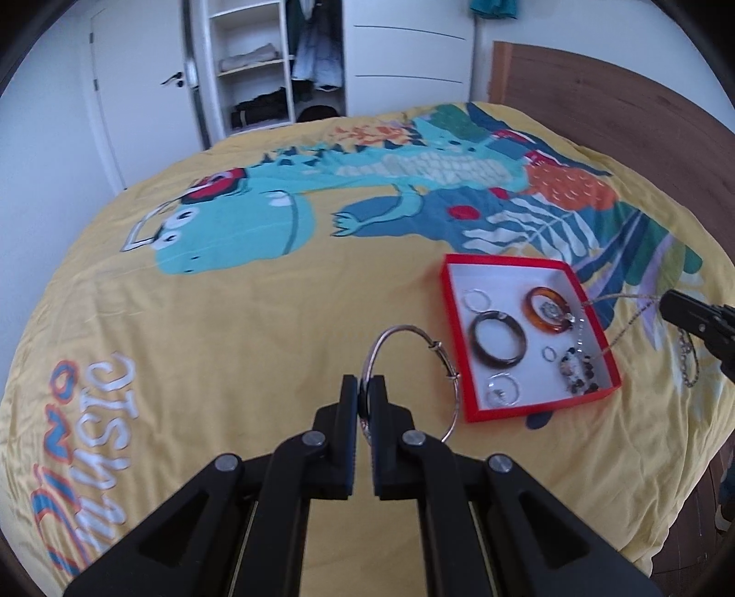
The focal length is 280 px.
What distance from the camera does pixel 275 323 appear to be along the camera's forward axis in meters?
0.324

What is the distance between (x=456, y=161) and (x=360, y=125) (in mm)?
465

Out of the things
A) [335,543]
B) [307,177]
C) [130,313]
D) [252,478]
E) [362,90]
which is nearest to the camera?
[252,478]

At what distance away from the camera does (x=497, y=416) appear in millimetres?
234

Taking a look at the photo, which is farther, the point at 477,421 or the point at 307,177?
the point at 307,177

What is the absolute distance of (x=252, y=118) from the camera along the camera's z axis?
3.929 ft

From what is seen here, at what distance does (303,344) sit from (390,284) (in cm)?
13.4

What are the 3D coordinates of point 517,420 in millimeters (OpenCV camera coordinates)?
(155, 112, 240)

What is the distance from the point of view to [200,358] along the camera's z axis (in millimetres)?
295

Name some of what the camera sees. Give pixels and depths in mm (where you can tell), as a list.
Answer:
- dark beaded bracelet (577, 374)
- white floor (479, 378)
- dark brown round bangle (498, 340)
- thin silver wire bangle (416, 328)
- amber-orange bangle (535, 317)
- yellow bedspread (257, 349): 302 mm

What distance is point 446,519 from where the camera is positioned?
0.155 feet

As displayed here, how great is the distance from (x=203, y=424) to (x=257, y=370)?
0.285 ft

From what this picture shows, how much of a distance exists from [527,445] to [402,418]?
0.222 metres

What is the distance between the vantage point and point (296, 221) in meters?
0.465

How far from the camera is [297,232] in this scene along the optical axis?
44.3cm

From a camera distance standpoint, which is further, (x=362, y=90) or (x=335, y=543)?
(x=362, y=90)

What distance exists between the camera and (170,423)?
0.792 ft

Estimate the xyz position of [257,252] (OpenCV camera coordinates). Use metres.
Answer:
(-0.166, -0.089, 0.411)
